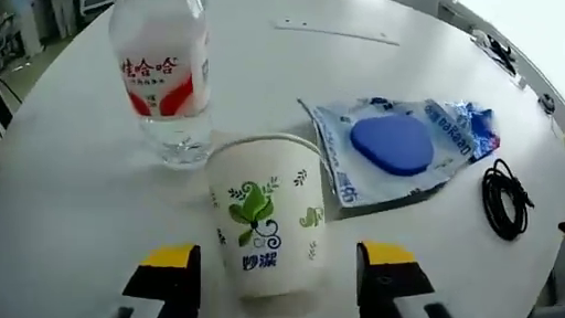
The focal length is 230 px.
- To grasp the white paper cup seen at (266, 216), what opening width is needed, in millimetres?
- Approx. 58 millimetres.
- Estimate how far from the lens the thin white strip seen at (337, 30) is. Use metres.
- Approx. 0.422 metres.
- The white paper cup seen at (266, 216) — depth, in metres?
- Approx. 0.105 metres.
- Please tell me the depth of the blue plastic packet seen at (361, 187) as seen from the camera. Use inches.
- Approx. 7.1 inches.
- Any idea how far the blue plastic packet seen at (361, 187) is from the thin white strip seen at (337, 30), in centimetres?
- Approx. 36.2 centimetres.
